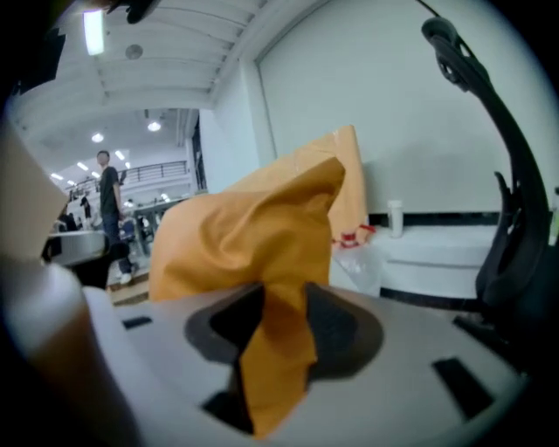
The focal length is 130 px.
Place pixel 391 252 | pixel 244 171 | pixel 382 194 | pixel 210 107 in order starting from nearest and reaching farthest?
pixel 391 252 < pixel 382 194 < pixel 244 171 < pixel 210 107

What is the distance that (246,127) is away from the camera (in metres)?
1.199

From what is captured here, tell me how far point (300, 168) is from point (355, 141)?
36.7 centimetres

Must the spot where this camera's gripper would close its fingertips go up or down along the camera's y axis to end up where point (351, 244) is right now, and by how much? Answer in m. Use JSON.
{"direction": "down", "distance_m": 0.040}

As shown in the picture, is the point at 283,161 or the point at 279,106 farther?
the point at 279,106

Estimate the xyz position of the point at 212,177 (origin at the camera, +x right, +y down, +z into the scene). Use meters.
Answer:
(-1.425, -0.855, 2.410)

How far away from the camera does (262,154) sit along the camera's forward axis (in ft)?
3.900

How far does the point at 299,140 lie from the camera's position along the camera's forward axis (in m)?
1.021

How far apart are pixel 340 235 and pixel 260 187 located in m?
0.788

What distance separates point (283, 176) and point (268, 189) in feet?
0.663

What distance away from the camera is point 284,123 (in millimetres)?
1082

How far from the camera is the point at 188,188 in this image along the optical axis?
18.498ft

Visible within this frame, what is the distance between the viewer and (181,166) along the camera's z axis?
17.565ft

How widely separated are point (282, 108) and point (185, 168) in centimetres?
678.6

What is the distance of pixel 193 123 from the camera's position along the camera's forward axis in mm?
4350

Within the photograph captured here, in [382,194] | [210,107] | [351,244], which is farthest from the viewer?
[210,107]

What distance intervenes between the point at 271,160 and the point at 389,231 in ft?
3.812

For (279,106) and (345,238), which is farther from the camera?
(279,106)

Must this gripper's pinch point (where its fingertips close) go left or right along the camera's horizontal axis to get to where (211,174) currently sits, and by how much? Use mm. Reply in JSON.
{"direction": "left", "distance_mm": 1458}

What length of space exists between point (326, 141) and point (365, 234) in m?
0.514

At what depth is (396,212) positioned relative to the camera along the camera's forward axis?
1.760 feet

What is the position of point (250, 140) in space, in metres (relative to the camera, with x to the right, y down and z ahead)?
(-0.333, -0.803, 1.200)

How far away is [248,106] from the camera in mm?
1092

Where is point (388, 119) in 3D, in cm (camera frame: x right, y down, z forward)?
(60.2, -57.7, 51.6)

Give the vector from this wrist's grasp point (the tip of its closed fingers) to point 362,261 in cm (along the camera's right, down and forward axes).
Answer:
(31.0, 10.7, 34.0)

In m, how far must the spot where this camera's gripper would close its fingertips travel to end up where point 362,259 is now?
0.476

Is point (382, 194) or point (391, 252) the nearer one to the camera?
point (391, 252)
